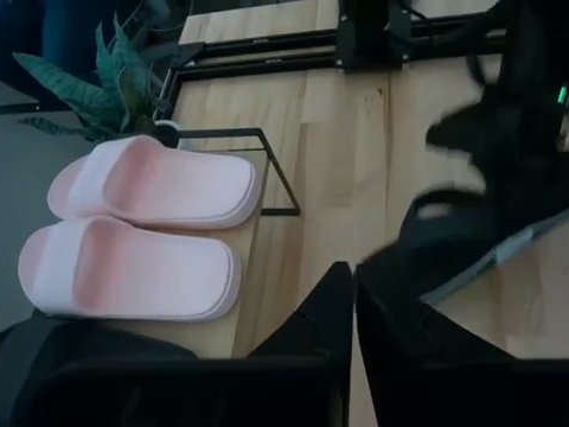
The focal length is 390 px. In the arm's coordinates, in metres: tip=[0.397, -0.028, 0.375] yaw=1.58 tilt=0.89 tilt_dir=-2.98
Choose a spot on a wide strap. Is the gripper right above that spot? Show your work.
Wide strap: at (52, 298)
Spot straight below the gripper: (391, 401)
Offset right in the picture ≈ -0.293 m
Offset up in the picture ≈ 0.073 m
Picture right, in the arm's axes = (cos(yaw), sin(yaw)) = (cos(1.58), sin(1.58)) = (-0.009, 1.000)
Picture up, in the arm's axes = (-sin(yaw), cos(yaw)) = (-1.000, -0.009)
Move = offset right · picture right + offset up · picture up = -0.293 · (-0.009, 1.000) + 0.073 · (-1.000, -0.009) = (-0.070, -0.294) m
Goal = tip + move = (0.397, -0.028) + (-0.070, -0.294) = (0.327, -0.322) m
Length of the move = √((-0.070)² + (-0.294)²) = 0.302 m
Lined up (within 0.02 m)? 0.302 ≥ 0.02, so no
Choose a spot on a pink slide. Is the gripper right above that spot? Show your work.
Pink slide: at (103, 268)
Spot straight below the gripper: (391, 401)
Offset right in the picture ≈ -0.263 m
Offset up in the picture ≈ 0.106 m
Picture right, in the arm's axes = (cos(yaw), sin(yaw)) = (cos(1.58), sin(1.58)) = (-0.009, 1.000)
Picture up, in the arm's axes = (-sin(yaw), cos(yaw)) = (-1.000, -0.009)
Move = offset right · picture right + offset up · picture up = -0.263 · (-0.009, 1.000) + 0.106 · (-1.000, -0.009) = (-0.104, -0.264) m
Goal = tip + move = (0.397, -0.028) + (-0.104, -0.264) = (0.293, -0.292) m
Length of the move = √((-0.104)² + (-0.264)²) = 0.284 m
Lined up (within 0.02 m)? 0.284 ≥ 0.02, so no
